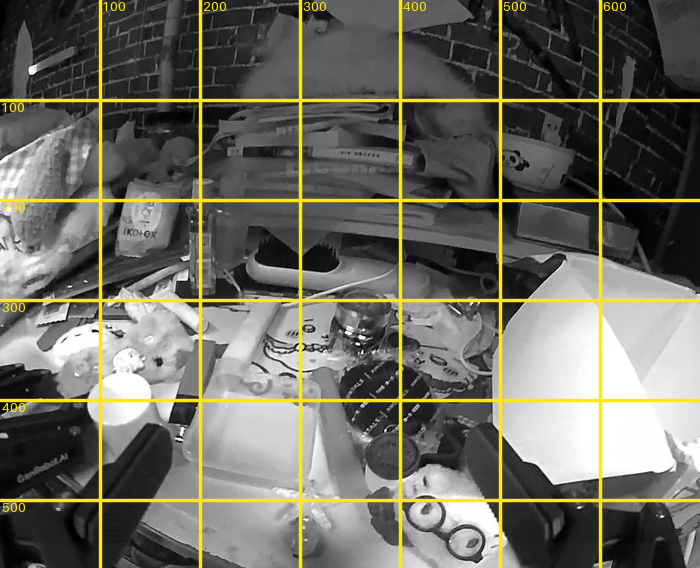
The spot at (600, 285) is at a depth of 7 inches.
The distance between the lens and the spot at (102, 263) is 13 inches.
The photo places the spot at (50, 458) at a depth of 4 inches.
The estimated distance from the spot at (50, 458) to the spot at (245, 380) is 6 inches.
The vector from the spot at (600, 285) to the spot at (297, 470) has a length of 9 inches.
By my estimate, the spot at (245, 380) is 9 inches from the camera.
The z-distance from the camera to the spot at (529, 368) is 6 inches.
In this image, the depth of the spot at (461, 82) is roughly 18 inches.
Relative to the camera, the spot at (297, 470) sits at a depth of 7 inches.
